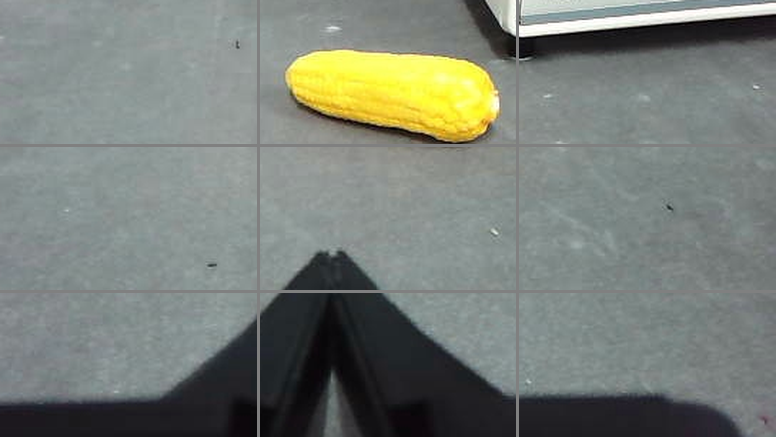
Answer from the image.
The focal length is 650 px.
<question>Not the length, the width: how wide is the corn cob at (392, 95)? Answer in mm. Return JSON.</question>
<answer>{"result_mm": 42}</answer>
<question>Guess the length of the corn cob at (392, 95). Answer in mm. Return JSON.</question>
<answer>{"result_mm": 132}</answer>
